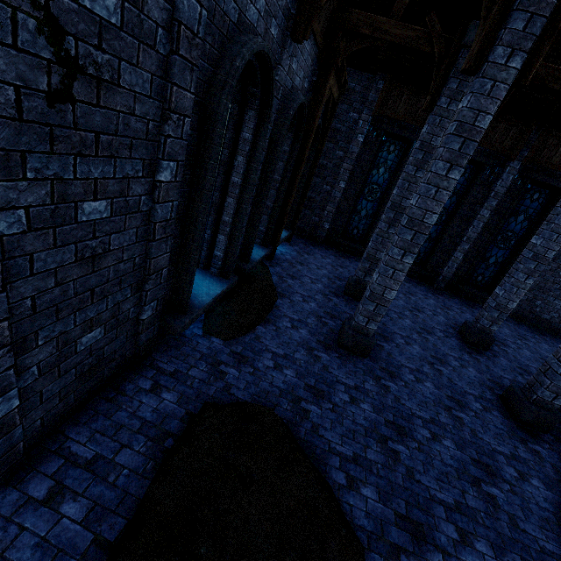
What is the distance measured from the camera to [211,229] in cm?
584

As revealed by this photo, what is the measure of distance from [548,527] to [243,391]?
15.9 feet

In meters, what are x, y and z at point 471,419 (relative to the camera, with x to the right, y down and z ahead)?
(3.83, 2.79, 5.64)

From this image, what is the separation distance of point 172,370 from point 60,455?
5.37ft

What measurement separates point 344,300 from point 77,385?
7.11 meters

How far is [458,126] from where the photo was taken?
180 inches

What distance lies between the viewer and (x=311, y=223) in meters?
13.6

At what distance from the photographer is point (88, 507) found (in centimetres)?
272

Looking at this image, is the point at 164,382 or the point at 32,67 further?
the point at 164,382

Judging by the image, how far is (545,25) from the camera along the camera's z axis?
402 cm

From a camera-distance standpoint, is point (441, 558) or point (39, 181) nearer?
point (39, 181)

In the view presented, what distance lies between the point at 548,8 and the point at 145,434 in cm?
780

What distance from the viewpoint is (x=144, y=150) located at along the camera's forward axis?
9.30 ft

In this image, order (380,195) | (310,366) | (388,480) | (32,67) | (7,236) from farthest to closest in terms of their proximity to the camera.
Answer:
1. (380,195)
2. (310,366)
3. (388,480)
4. (7,236)
5. (32,67)

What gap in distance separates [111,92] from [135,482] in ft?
12.4

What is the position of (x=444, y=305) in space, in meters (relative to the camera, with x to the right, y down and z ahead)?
(6.71, 1.02, 11.45)

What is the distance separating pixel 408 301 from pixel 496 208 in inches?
227

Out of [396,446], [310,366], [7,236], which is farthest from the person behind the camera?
[310,366]

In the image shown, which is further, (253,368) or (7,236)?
(253,368)

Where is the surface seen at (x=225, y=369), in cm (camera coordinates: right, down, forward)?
(-94, 153, 481)

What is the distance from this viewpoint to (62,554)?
94.7 inches

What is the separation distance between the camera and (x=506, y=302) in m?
8.14

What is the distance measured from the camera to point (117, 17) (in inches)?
81.8
